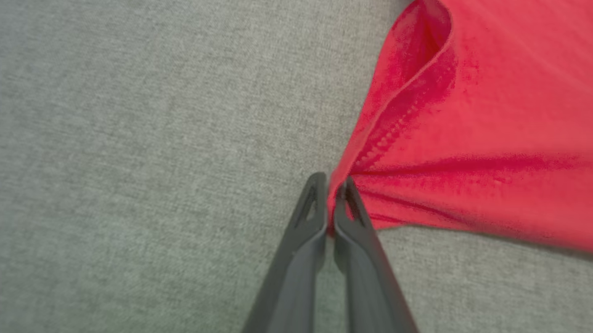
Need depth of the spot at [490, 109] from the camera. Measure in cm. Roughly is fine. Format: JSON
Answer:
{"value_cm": 13}
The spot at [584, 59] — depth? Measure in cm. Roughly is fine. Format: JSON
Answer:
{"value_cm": 15}
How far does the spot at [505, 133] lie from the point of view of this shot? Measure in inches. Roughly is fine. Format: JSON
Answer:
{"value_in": 5}
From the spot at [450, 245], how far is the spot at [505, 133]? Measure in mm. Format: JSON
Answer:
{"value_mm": 58}
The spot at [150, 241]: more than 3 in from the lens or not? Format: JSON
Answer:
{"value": true}
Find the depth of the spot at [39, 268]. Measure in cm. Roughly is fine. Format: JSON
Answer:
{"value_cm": 9}
